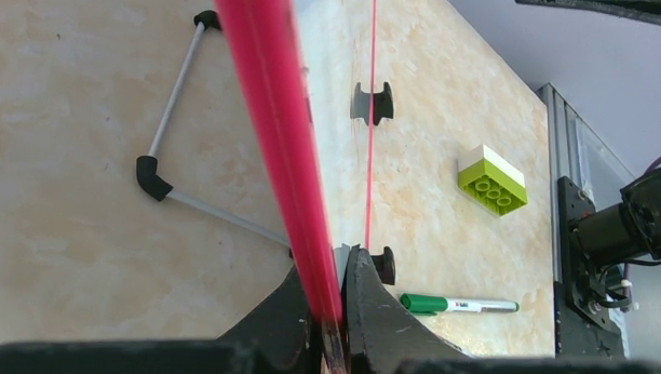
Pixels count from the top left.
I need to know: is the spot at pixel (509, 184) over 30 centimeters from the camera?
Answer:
yes
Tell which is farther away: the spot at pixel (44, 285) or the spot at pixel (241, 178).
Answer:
the spot at pixel (241, 178)
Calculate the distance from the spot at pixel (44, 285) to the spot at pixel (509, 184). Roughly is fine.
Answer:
roughly 39 centimeters
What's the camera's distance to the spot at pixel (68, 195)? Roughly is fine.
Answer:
roughly 22 centimeters
